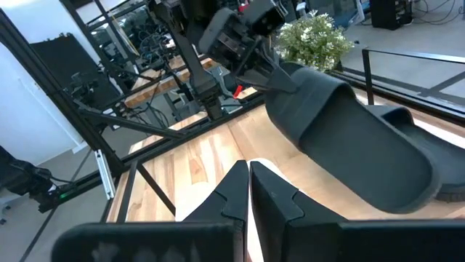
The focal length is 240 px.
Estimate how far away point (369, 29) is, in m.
3.612
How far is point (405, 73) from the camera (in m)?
2.253
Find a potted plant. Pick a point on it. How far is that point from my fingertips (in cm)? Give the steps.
Where the fingertips would meet: at (254, 170), depth ≈ 10.9 cm
Potted plant: at (314, 44), depth ≈ 54.2 cm
Forward = object depth - fingertip depth = 54.2 - 10.9 = 43.3 cm
Right of the fingertips ≈ 17.9 cm
Down from the fingertips ≈ -21.4 cm
Straight-line distance = √(forward² + right² + down²) = √(43.3² + 17.9² + (-21.4)²) = 51.5 cm
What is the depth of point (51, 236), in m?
2.249
